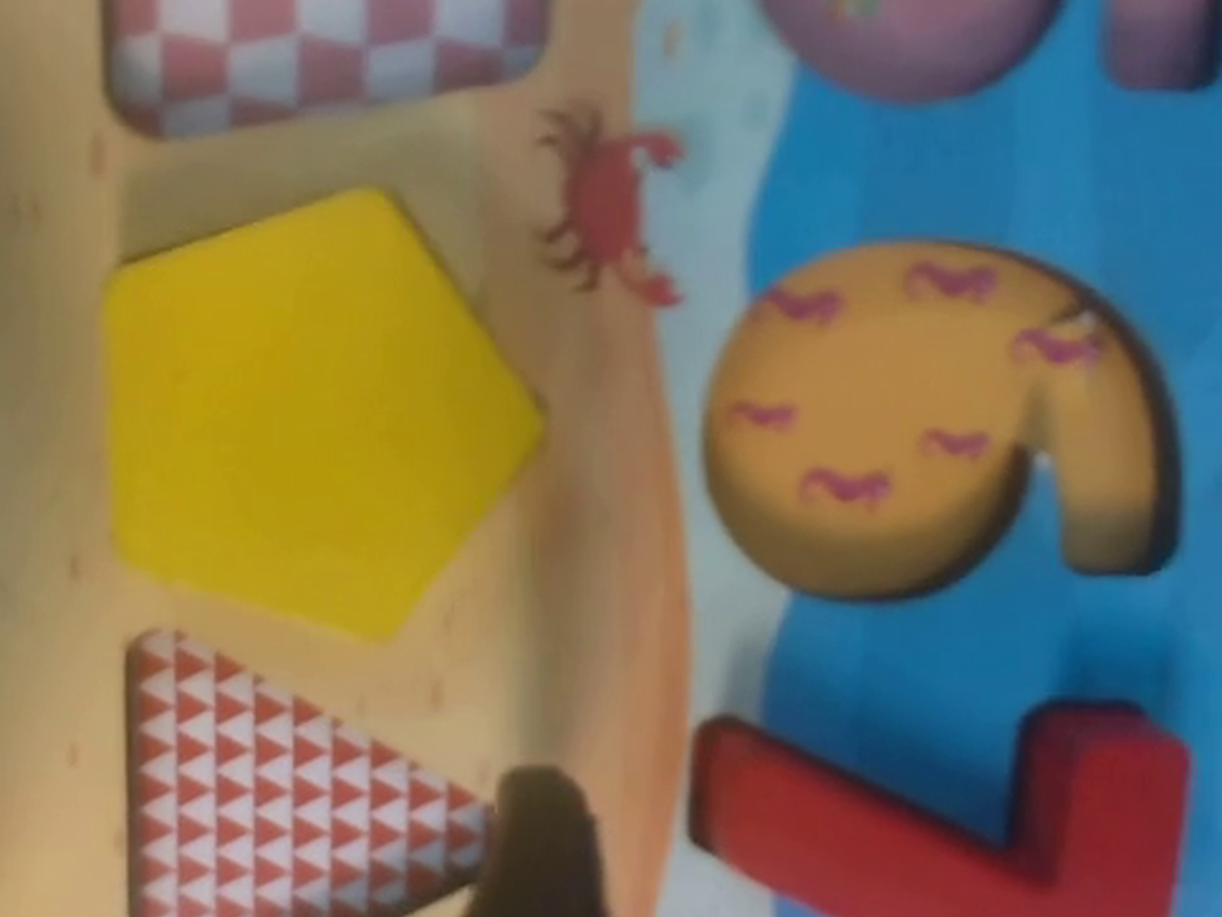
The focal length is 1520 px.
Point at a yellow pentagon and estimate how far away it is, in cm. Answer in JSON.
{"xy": [321, 420], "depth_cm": 12.1}
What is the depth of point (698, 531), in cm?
12.8
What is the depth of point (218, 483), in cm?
12.1
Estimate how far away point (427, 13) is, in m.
0.123
